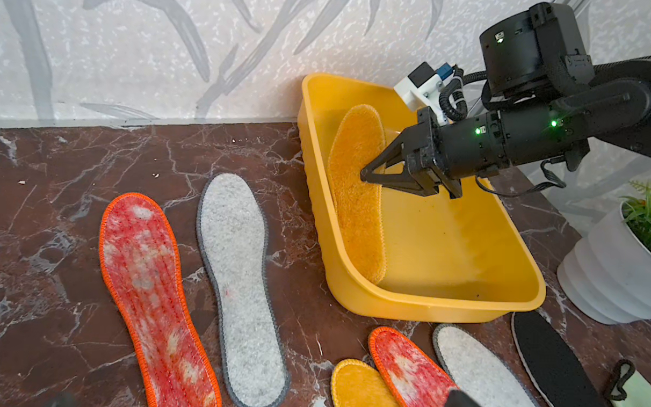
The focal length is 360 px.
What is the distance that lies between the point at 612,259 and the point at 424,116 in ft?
0.99

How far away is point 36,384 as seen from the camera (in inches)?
9.53

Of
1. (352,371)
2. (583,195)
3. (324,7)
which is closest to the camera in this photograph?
(352,371)

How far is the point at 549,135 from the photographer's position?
14.09 inches

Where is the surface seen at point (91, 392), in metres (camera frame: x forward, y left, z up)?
(0.255, 0.185, -0.140)

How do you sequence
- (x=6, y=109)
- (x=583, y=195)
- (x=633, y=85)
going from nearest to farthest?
(x=633, y=85) → (x=6, y=109) → (x=583, y=195)

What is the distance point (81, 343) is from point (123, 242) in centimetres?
9.4

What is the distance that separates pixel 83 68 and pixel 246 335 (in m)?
0.35

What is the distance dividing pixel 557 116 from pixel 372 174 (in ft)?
0.59

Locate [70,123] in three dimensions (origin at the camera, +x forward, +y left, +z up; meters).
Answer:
(0.410, 0.323, 0.095)

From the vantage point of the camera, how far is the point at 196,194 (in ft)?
1.36

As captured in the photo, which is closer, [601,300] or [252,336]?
[252,336]

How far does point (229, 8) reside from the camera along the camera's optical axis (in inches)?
17.34

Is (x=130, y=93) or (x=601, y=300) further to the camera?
(x=601, y=300)

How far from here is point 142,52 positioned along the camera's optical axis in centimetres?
42.1

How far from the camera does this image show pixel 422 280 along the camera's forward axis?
18.51 inches

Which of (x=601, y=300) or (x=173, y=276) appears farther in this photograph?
(x=601, y=300)

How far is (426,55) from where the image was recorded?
672 millimetres

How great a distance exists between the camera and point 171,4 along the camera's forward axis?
401 mm

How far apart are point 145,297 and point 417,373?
0.897 ft

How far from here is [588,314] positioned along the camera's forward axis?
1.810 ft

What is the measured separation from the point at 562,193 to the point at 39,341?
2.742 feet

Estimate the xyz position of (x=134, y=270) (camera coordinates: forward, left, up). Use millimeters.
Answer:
(320, 184, -60)
